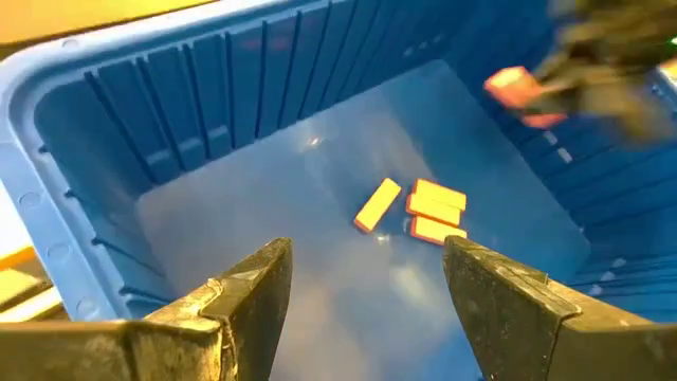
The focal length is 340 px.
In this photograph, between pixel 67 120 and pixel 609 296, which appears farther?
pixel 609 296

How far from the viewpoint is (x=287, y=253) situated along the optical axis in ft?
0.316

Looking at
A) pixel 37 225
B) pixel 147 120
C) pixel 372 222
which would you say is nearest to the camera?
pixel 37 225

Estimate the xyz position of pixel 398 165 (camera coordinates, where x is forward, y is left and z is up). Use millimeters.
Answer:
(396, -66, 32)

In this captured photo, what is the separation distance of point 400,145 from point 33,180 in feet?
1.089

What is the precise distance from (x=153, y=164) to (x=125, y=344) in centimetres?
30.2

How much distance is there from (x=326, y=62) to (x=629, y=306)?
33.9 cm

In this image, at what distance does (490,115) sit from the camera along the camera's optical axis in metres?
0.455

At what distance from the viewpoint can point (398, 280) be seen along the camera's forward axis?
1.131 feet

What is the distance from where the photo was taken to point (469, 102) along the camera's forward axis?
1.502 ft

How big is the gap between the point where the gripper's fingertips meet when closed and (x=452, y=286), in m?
0.026

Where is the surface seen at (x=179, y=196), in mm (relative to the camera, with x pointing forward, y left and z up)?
(331, 157, -3)

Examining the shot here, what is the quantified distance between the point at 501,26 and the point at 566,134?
14.4 cm

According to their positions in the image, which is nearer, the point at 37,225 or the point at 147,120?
the point at 37,225

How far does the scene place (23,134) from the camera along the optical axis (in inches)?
6.75

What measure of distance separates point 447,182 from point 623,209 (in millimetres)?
185

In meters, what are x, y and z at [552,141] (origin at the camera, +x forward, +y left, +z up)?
(0.399, -0.248, 0.061)

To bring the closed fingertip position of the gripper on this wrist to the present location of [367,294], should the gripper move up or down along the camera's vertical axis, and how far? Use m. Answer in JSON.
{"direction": "down", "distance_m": 0.080}

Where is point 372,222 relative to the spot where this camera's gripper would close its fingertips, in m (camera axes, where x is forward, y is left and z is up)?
(0.234, -0.022, -0.010)

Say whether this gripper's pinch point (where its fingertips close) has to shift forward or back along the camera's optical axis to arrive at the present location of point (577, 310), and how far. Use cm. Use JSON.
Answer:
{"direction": "back", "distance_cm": 4.8}

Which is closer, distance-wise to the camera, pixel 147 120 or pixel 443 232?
pixel 147 120

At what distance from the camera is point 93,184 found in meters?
0.224

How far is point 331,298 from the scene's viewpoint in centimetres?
32.5

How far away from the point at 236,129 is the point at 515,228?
328 millimetres

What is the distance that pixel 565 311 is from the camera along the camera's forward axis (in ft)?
0.199

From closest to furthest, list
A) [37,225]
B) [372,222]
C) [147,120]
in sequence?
[37,225], [147,120], [372,222]

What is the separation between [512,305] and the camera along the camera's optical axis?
72 millimetres
